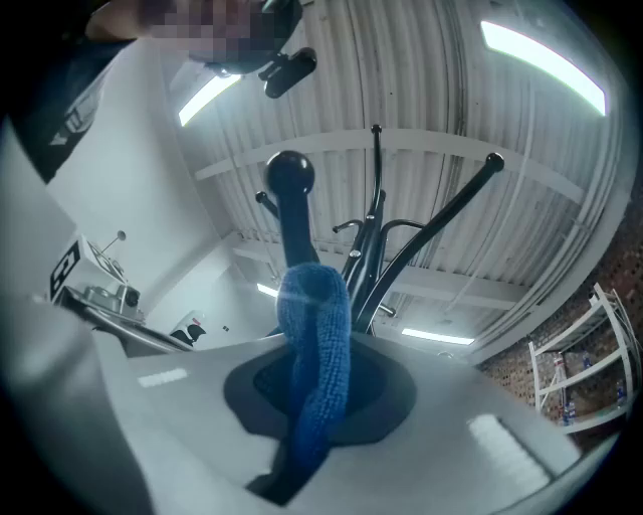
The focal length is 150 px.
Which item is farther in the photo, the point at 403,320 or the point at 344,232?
the point at 403,320

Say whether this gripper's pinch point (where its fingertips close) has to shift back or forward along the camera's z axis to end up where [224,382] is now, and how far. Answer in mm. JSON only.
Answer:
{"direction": "back", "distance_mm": 62}

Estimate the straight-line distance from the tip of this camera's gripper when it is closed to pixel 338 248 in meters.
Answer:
2.097

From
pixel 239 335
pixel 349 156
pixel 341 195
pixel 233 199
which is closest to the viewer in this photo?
pixel 349 156

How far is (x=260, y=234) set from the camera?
251.9 centimetres

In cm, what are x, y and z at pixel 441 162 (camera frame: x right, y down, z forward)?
(104.4, -81.4, 102.2)

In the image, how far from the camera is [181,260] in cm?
191.5

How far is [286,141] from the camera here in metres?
1.194

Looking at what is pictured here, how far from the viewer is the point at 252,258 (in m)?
2.637

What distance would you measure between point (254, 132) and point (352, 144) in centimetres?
125.1

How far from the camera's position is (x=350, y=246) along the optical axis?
6.797ft

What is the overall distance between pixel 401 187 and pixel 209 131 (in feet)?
8.287

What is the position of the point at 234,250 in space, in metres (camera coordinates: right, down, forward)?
(-1.744, -0.069, 2.736)

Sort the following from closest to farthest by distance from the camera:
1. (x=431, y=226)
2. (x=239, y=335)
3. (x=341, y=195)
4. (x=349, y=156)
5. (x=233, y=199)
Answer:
(x=431, y=226) < (x=349, y=156) < (x=341, y=195) < (x=233, y=199) < (x=239, y=335)

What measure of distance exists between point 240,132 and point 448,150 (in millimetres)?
2208

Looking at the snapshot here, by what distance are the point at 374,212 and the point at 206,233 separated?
9.511 feet

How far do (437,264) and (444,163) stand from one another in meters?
1.195

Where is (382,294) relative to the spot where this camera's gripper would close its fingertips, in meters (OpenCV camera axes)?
(0.064, -0.015, 0.032)

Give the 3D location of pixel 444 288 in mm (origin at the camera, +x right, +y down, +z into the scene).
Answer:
(1443, 402, 1513)

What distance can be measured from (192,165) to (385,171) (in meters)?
2.778

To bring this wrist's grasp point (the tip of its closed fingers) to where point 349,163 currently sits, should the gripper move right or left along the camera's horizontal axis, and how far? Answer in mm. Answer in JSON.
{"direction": "right", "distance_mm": 263}

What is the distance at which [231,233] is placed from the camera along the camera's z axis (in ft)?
8.594

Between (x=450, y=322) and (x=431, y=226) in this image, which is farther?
(x=450, y=322)

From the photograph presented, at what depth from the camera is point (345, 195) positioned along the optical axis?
1.629 m

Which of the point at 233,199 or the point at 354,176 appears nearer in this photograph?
the point at 354,176

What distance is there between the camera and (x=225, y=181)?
6.619ft

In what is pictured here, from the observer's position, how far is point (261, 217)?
7.536 ft
